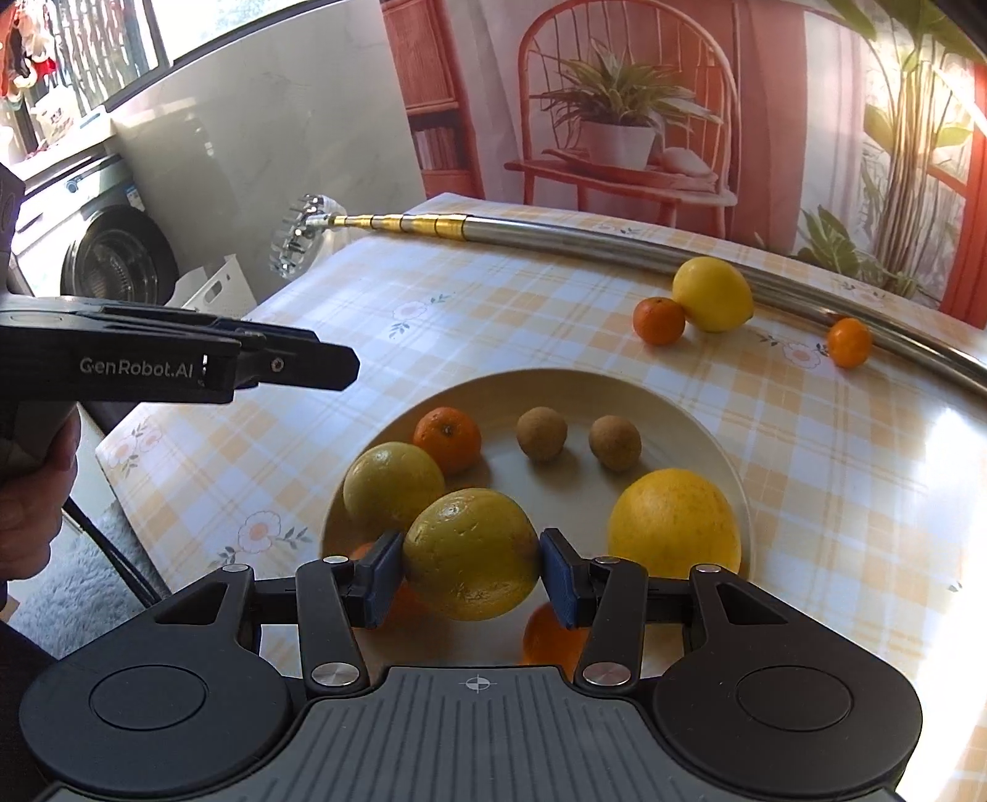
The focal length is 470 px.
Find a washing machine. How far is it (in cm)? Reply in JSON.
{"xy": [118, 260], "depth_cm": 107.8}
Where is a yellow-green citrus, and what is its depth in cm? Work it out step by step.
Position in the image: (472, 553)
Opposite edges: (405, 564), (537, 545)
Apparent size = sqrt((537 - 405)^2 + (564 - 545)^2) = 133 px
True size ≈ 3.7 cm
Distance = focal length * true size / apparent size = 470 * 3.7 / 133 = 13.1 cm
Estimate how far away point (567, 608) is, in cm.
9.9
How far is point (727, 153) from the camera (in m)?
0.569
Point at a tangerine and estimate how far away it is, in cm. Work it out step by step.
Position in the image: (448, 435)
Opposite edges: (426, 414), (475, 463)
Apparent size = sqrt((475 - 426)^2 + (463 - 414)^2) = 69 px
True size ≈ 3.7 cm
Distance = focal length * true size / apparent size = 470 * 3.7 / 69 = 25.2 cm
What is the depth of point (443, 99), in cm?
82.5
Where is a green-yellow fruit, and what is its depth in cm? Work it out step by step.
Position in the image: (392, 485)
Opposite edges: (351, 523), (425, 453)
Apparent size = sqrt((425 - 351)^2 + (523 - 453)^2) = 102 px
True size ≈ 4.8 cm
Distance = focal length * true size / apparent size = 470 * 4.8 / 102 = 22.1 cm
